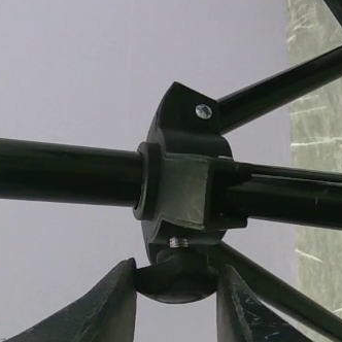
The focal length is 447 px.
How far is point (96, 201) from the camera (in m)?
0.14
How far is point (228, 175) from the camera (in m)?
0.13
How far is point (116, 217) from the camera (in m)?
0.56
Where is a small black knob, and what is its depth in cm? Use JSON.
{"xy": [174, 289], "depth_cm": 13.8}
